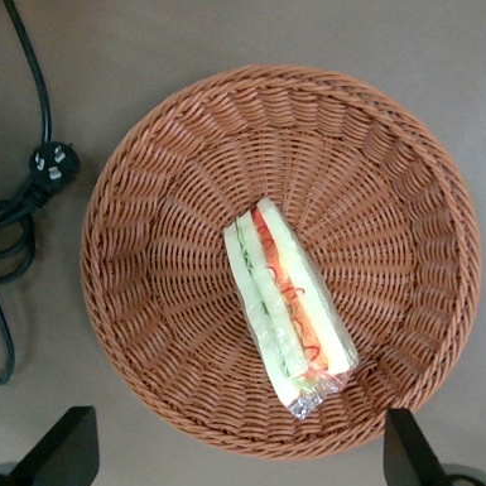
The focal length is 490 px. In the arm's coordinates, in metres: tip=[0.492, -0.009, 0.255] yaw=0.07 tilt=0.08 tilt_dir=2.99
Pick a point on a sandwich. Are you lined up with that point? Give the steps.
Sandwich: pixel (284, 304)
Spot straight below the gripper: (279, 303)
Error right in the image ~ 0.004 m
Error up in the image ~ 0.000 m
Image right, in the arm's axes = (cos(yaw), sin(yaw)) = (cos(0.07), sin(0.07)) = (0.998, 0.070)
Image up, in the arm's axes = (-sin(yaw), cos(yaw)) = (-0.070, 0.998)
Move = error right * image right + error up * image up = 0.004 * (0.998, 0.070) + 0.000 * (-0.070, 0.998) = (0.004, 0.000) m
Target = tip + move = (0.492, -0.009) + (0.004, 0.000) = (0.496, -0.009) m
Distance to move = sqrt(0.004**2 + 0.000**2) = 0.004 m
Lined up (within 0.02 m)? 0.004 < 0.02, so yes
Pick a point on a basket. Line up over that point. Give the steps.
Basket: pixel (165, 266)
Spot straight below the gripper: (279, 303)
Error right in the image ~ -0.099 m
Error up in the image ~ 0.011 m
Image right, in the arm's axes = (cos(yaw), sin(yaw)) = (cos(0.07), sin(0.07)) = (0.998, 0.070)
Image up, in the arm's axes = (-sin(yaw), cos(yaw)) = (-0.070, 0.998)
Move = error right * image right + error up * image up = -0.099 * (0.998, 0.070) + 0.011 * (-0.070, 0.998) = (-0.100, 0.004) m
Target = tip + move = (0.492, -0.009) + (-0.100, 0.004) = (0.392, -0.005) m
Distance to move = sqrt((-0.100)**2 + 0.004**2) = 0.100 m
Lined up already (within 0.02 m)? 0.100 >= 0.02, so no
